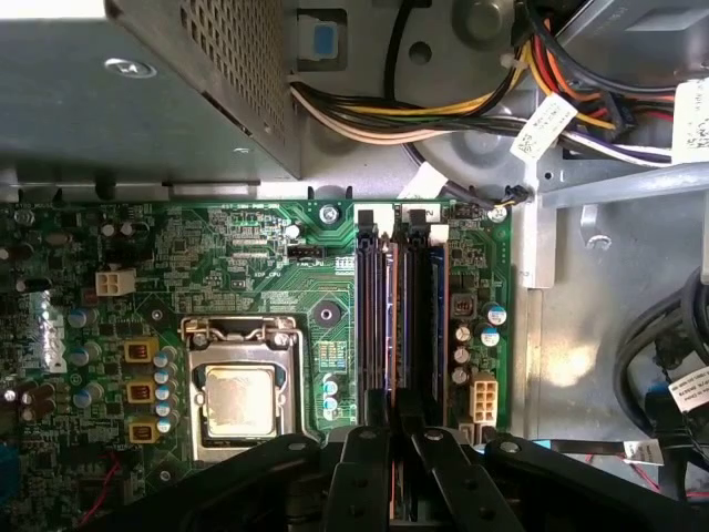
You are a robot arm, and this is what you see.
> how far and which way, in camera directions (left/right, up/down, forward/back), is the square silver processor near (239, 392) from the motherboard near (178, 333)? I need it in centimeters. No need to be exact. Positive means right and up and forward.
(+3, -3, +0)
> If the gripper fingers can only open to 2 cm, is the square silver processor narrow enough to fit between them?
Nope
